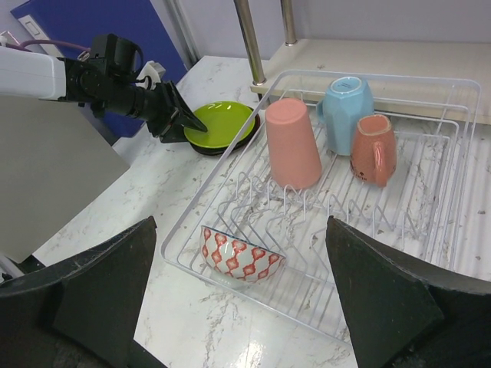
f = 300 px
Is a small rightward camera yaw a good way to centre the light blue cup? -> yes
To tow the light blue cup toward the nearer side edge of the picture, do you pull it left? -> no
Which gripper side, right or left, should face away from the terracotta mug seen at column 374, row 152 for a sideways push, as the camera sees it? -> left
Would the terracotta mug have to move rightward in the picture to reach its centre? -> no
